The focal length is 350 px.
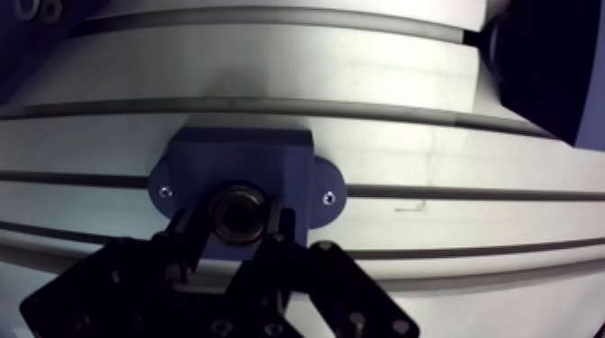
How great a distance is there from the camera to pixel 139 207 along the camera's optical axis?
0.212 metres

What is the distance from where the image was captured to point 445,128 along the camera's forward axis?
19.2cm

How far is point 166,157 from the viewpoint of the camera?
0.192 metres

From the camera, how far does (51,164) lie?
0.643 feet

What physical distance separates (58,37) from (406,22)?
0.195 metres

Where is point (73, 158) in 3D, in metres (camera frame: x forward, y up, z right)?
(0.195, 0.013, -0.151)

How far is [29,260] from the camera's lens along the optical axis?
8.91 inches

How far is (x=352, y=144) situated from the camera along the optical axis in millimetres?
195

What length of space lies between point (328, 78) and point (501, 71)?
0.101m

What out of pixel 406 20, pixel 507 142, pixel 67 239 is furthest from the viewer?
pixel 67 239

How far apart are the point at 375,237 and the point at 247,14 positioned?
16.0 centimetres

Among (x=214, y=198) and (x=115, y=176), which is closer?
(x=214, y=198)

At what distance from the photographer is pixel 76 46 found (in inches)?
6.42

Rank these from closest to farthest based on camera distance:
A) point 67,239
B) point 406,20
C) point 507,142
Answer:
point 406,20, point 507,142, point 67,239

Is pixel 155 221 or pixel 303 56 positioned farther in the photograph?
pixel 155 221

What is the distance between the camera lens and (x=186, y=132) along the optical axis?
0.179 m

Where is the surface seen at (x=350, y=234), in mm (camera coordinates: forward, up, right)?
(222, -36, 34)

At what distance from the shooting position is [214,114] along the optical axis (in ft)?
0.614

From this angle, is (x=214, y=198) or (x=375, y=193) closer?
(x=214, y=198)

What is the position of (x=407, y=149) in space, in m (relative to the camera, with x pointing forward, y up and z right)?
(0.197, 0.017, 0.064)

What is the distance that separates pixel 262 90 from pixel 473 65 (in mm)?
122

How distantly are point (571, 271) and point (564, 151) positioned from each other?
0.445 ft

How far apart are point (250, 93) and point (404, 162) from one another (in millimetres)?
98
